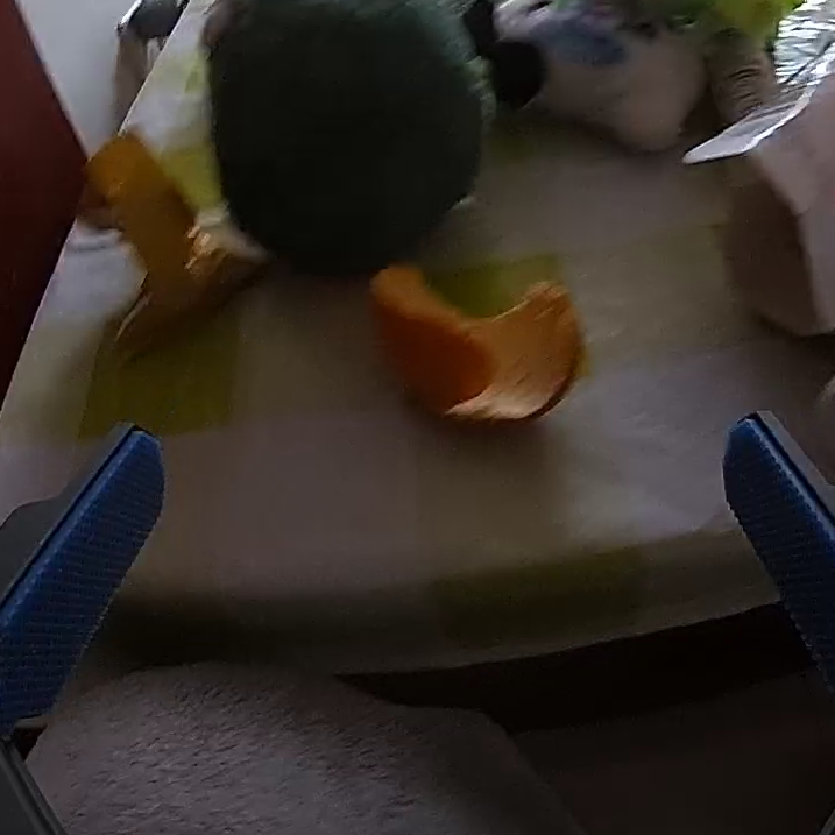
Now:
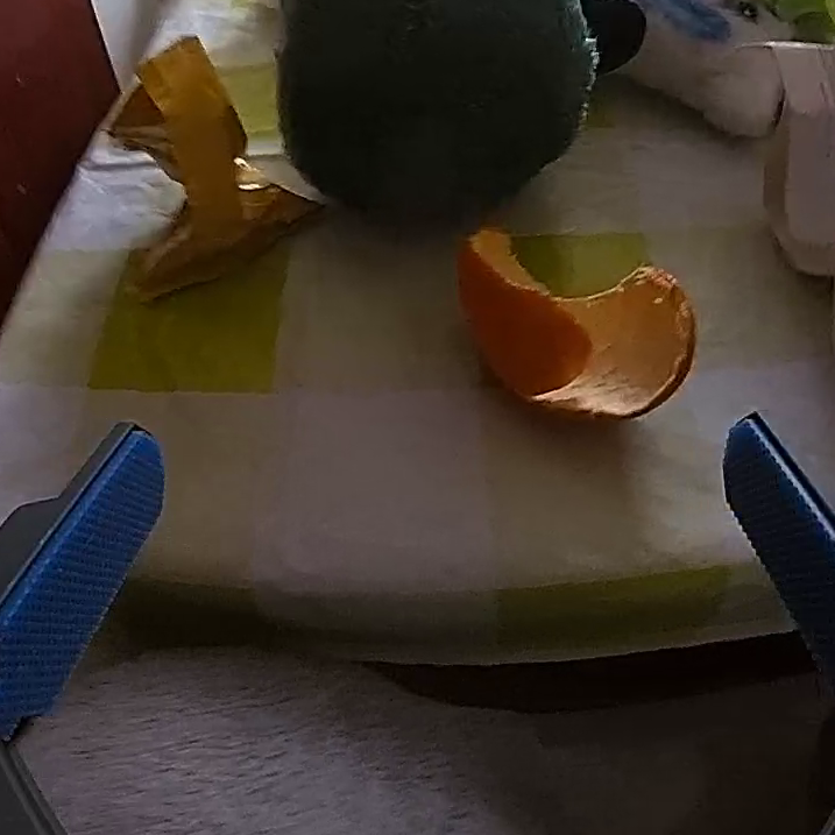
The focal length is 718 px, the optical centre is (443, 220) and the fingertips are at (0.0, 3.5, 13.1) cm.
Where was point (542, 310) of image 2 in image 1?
[443, 333]
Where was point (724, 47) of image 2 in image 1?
[625, 69]
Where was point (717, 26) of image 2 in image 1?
[615, 51]
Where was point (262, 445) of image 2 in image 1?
[223, 474]
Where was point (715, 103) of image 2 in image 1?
[621, 123]
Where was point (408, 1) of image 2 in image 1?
[307, 76]
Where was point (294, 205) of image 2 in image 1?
[239, 265]
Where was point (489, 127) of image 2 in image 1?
[391, 178]
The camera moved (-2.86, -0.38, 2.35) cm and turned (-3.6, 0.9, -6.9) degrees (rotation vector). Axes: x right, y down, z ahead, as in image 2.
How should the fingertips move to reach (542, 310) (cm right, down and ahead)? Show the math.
Match in image 1: (443, 333)
Lens distortion: small
Corrected for the turn = (443, 333) rotated by (3.6, -0.9, 6.9) degrees = (421, 286)
Shift in x = 421 - 542 = -121 px
Pixels from centre = 421 - 443 = -22 px
Depth = (focal length * move right - pixels from centre * move ahead) / shift = (718 * (-2.86) - (-22) * 2.35) / (-121) = (-2053.48 - (-51.7)) / (-121) = -2001.78 / (-121) = 16.5 cm
Right of the camera = (x - centre x) * depth / focal length = (542 - 443) * 16.5 / 718 = 2.3 cm
Down from the camera = (y - centre y) * depth / focal length = (310 - 220) * 16.5 / 718 = 2.1 cm
From the fingertips = (right, down, depth) - fingertips = (2.3, 2.1, 16.5) - (0.0, 3.5, 13.1) = (2.3, -1.4, 3.4) cm
Between the fingers? no
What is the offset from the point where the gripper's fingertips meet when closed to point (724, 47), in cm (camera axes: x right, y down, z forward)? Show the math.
Match in image 1: (625, 69)
Lens distortion: too large to triangulate
Depth by eye ~ 23.7 cm
Right of the camera ~ 10.1 cm
Down from the camera ~ -6.2 cm
From the fingertips = (right, down, depth) - fingertips = (10.1, -6.2, 23.7) - (0.0, 3.5, 13.1) = (10.1, -9.7, 10.6) cm
Between the fingers? no
